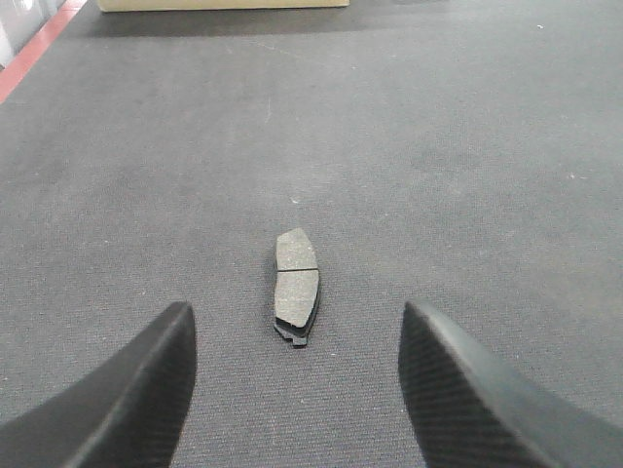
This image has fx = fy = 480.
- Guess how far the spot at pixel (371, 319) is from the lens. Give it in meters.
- 0.360 m
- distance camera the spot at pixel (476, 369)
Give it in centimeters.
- 8.6 cm
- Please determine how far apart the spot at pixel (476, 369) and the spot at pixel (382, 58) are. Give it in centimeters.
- 67.9 cm
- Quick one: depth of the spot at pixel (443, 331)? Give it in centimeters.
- 10.1 cm
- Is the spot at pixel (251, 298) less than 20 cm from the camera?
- No
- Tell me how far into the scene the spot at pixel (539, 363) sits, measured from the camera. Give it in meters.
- 0.331 m
